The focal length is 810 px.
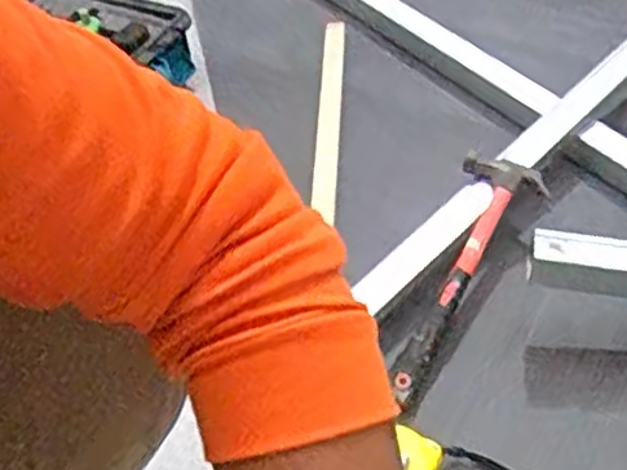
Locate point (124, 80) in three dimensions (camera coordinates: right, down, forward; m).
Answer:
(-0.075, -0.061, 0.323)

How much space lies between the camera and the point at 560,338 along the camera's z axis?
74.8 centimetres

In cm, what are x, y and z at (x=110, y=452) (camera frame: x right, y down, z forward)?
(-10.1, 10.9, 40.9)

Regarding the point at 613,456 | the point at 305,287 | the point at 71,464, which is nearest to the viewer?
the point at 305,287

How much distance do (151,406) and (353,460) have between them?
129mm

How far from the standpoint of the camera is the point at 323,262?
34.4 centimetres

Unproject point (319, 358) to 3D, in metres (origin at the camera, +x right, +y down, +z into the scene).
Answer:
(0.003, 0.050, 0.327)

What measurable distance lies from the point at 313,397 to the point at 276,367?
1.9 centimetres

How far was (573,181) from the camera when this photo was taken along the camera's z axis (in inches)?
35.40

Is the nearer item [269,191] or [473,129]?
[269,191]

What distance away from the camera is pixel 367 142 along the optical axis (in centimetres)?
111.7

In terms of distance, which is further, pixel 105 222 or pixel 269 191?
pixel 269 191

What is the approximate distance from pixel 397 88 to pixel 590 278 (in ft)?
1.548

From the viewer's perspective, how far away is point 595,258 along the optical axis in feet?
2.339

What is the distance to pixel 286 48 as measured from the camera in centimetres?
124.9

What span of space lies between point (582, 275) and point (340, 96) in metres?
0.497

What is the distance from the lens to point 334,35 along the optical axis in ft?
3.703

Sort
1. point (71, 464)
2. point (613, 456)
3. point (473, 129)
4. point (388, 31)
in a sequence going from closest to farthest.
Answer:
point (71, 464) → point (613, 456) → point (473, 129) → point (388, 31)

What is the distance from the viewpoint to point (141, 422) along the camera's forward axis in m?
0.410

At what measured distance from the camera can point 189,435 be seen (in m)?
0.734

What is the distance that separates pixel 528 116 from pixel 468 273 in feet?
0.879

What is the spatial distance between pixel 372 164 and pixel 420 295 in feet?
1.189

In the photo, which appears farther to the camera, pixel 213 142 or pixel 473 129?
pixel 473 129
